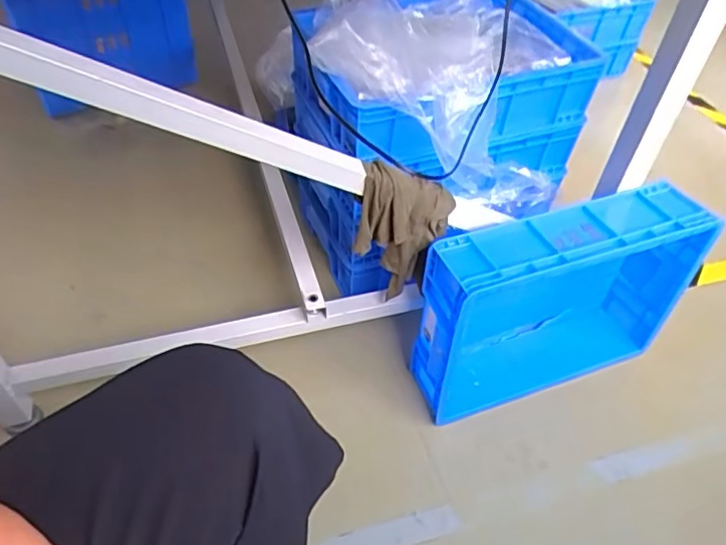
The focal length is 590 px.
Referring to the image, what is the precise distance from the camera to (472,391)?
0.932 metres

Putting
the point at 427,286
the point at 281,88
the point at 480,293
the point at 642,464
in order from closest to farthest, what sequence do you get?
the point at 480,293
the point at 427,286
the point at 642,464
the point at 281,88

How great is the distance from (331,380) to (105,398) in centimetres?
60.3

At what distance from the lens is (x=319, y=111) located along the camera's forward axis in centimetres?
95.2

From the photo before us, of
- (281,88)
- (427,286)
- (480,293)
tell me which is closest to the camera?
(480,293)

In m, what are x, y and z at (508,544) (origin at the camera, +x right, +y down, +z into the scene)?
(0.193, 0.361, 0.794)

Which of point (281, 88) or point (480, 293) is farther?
point (281, 88)

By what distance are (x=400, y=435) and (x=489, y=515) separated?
0.520 ft

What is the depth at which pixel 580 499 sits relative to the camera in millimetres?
847

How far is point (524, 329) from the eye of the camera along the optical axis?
1.009 m

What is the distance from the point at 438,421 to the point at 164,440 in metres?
0.576

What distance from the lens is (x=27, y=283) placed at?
1.222 meters

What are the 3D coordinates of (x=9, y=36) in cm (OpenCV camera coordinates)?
(-29.9, -20.0, 47.6)

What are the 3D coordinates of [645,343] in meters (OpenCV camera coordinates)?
(0.465, 0.117, 1.003)

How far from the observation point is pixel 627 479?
87.9 cm

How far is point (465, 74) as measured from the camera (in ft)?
2.423

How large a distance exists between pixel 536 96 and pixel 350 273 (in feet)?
1.278

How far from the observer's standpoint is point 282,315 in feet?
2.915

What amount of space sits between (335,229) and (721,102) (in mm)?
1175

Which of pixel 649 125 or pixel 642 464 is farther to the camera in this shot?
pixel 642 464

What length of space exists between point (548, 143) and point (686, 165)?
1.710 feet

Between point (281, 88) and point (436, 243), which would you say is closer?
point (436, 243)

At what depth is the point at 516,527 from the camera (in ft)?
2.650
